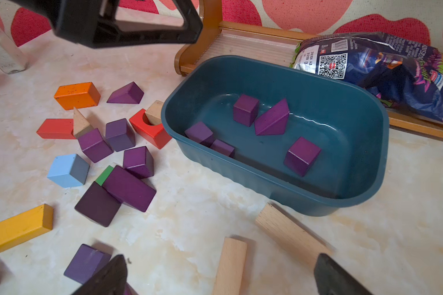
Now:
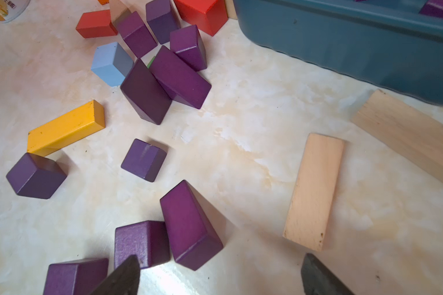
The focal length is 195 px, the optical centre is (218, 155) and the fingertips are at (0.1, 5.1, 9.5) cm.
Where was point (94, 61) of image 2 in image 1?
[51, 169]
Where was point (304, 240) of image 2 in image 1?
out of view
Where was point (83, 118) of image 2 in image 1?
[30, 223]
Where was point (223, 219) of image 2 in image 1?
out of view
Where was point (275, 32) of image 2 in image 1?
[202, 159]
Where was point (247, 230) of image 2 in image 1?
out of view
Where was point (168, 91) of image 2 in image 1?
[117, 199]
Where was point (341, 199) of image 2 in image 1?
[249, 290]
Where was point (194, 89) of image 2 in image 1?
[141, 196]
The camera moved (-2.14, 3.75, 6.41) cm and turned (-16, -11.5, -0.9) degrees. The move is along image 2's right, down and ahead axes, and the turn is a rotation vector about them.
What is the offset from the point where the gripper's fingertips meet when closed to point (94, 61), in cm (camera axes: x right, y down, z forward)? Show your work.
Same point in image 1: (51, 169)
Lens distortion: small, but non-square pixels can throw off triangulation
Depth by eye ≈ 21.6 cm
Right of the camera ≈ -13.9 cm
Down from the camera ≈ -9.7 cm
From the fingertips = (right, down, depth) - fingertips = (-13.9, -9.7, 21.6) - (0.1, 5.1, 9.5) = (-14.0, -14.8, 12.1) cm
Between the fingers? no
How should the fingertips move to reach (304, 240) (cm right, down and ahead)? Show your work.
Same point in image 1: out of view, so can't triangulate
Depth by eye ≈ 12.7 cm
Right of the camera ≈ 5.6 cm
Down from the camera ≈ 5.2 cm
From the fingertips = (right, down, depth) - fingertips = (5.6, 5.2, 12.7) - (0.1, 5.1, 9.5) = (5.5, 0.1, 3.2) cm
Between the fingers? no
